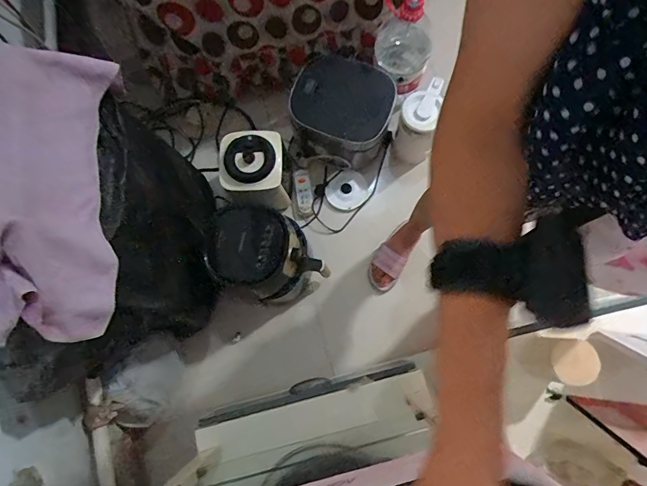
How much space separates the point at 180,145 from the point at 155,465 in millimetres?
932

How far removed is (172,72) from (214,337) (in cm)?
78.2

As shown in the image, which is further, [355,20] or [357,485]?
[355,20]

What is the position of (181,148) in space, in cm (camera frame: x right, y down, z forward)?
(-46.4, -30.8, 128.9)

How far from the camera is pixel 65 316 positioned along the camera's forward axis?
0.617 meters

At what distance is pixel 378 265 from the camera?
45.87 inches

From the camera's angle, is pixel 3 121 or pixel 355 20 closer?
pixel 3 121

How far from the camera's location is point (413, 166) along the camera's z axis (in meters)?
1.245

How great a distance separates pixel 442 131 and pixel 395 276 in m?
0.900

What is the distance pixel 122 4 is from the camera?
3.251ft

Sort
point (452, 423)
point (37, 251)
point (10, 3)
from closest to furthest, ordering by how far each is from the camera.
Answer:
point (452, 423) < point (37, 251) < point (10, 3)

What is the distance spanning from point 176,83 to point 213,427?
0.957 meters

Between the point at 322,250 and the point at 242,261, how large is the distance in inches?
14.55

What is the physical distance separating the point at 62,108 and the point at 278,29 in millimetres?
594

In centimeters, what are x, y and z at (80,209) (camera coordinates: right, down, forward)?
(-40.3, -5.6, 65.5)

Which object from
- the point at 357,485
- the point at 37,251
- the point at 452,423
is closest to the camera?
the point at 452,423

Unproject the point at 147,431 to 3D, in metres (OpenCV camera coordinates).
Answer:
(-0.468, 0.501, 1.044)

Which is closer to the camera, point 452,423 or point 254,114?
point 452,423

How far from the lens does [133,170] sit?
0.784 m

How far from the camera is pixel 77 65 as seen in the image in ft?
2.146

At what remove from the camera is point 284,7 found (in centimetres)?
98.0

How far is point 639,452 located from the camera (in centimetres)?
61.9

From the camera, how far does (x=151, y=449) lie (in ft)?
3.360
